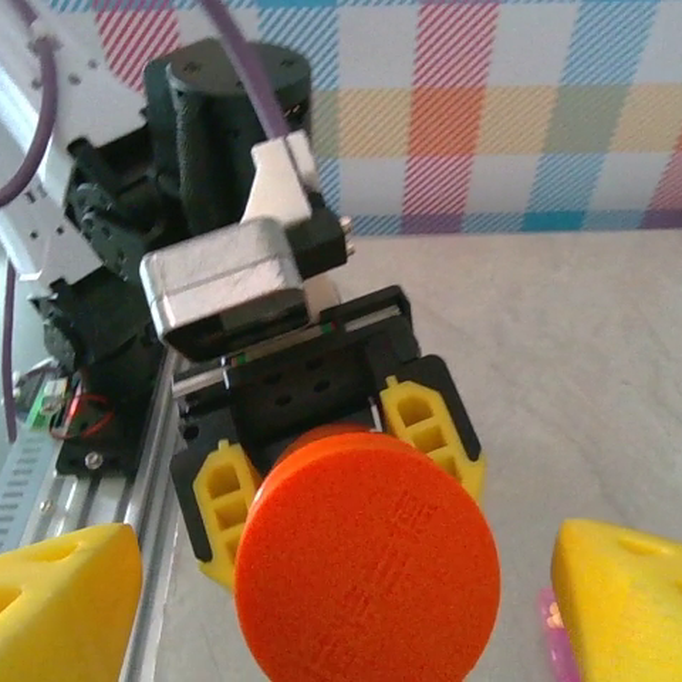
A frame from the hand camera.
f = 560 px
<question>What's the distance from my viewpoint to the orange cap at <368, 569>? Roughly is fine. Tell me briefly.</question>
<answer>0.10 metres or so.</answer>
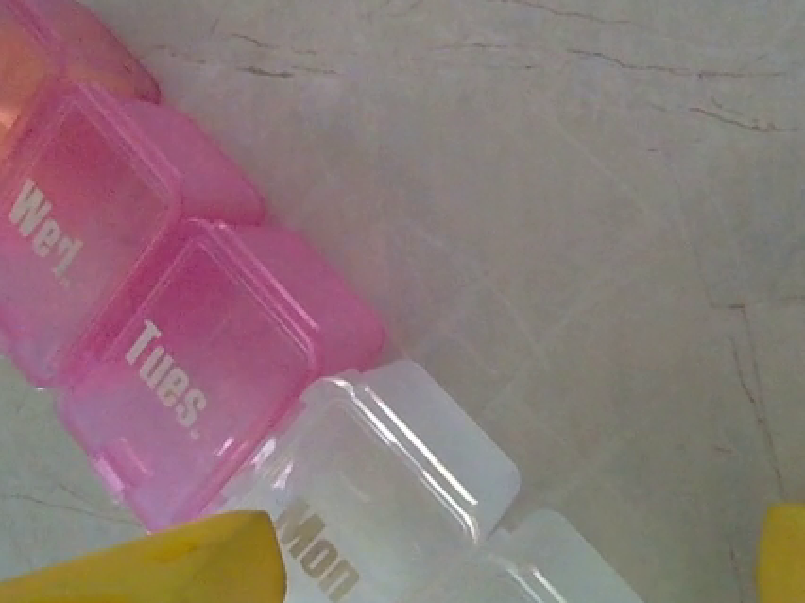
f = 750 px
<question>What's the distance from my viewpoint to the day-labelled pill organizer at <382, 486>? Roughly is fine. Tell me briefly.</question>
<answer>0.09 metres or so.</answer>
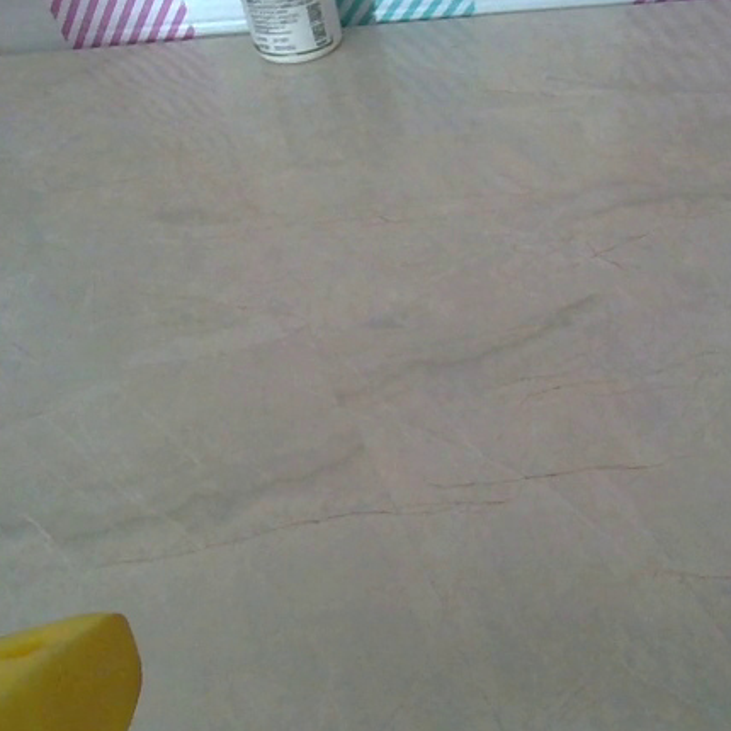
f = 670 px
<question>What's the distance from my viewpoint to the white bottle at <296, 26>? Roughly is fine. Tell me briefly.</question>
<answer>0.36 metres or so.</answer>
